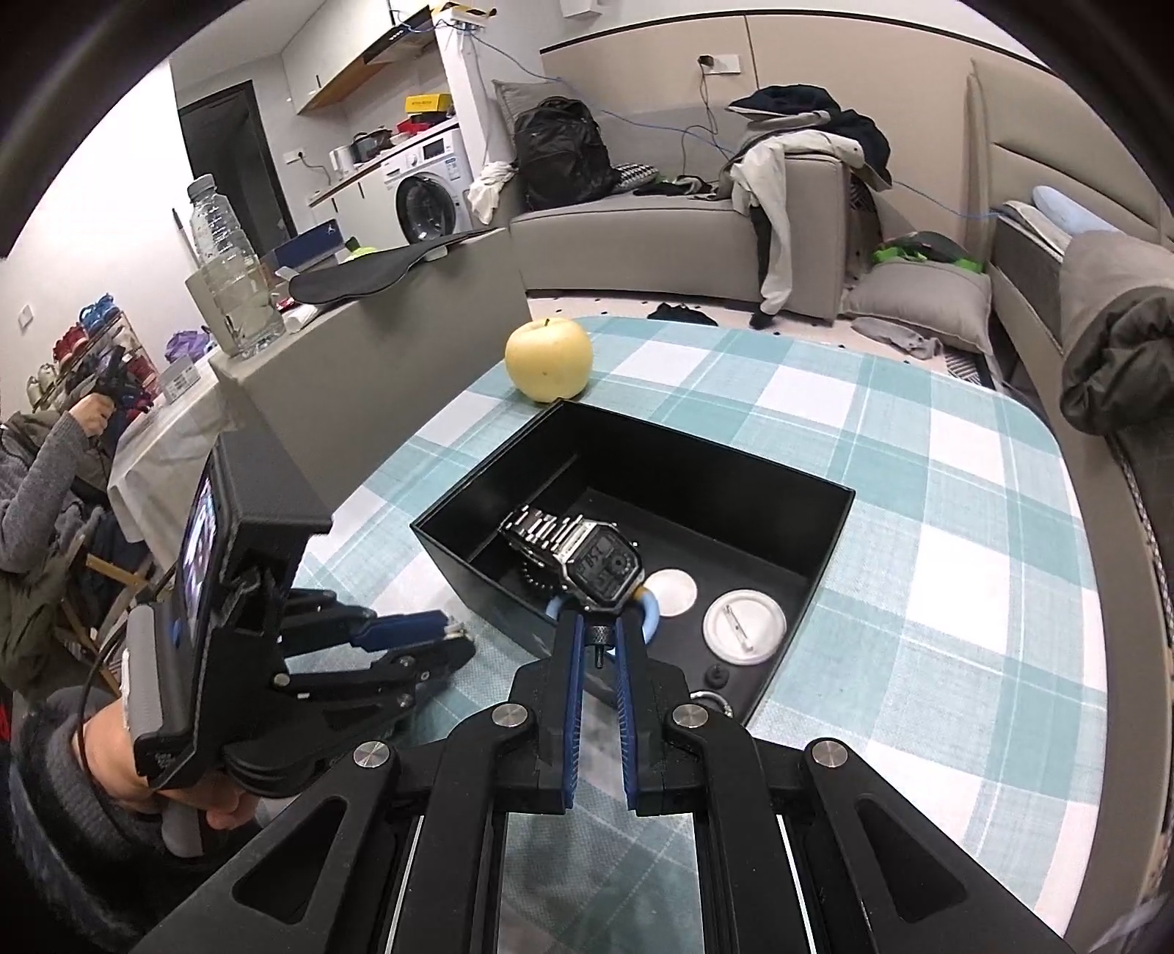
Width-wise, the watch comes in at 3.4 cm.
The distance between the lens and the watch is 21.6 cm.
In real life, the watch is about 7.5 cm long.
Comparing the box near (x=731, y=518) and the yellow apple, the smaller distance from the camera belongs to the box.
